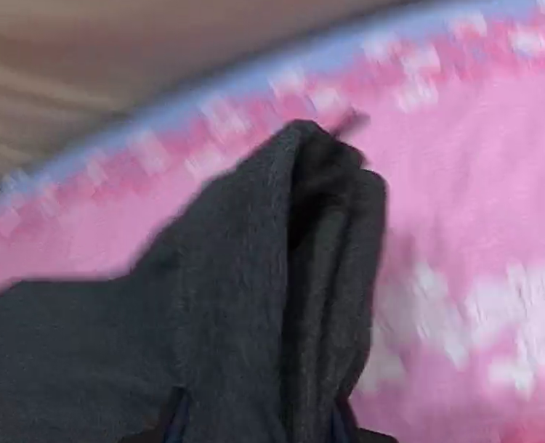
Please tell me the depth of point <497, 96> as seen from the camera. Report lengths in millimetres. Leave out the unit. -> 288
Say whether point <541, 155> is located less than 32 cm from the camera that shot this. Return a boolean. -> true
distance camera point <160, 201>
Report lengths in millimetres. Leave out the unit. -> 393
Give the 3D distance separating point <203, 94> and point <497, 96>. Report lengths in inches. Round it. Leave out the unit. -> 14
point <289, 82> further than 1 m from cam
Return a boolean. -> false
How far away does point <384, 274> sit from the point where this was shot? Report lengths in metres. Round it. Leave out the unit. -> 0.22
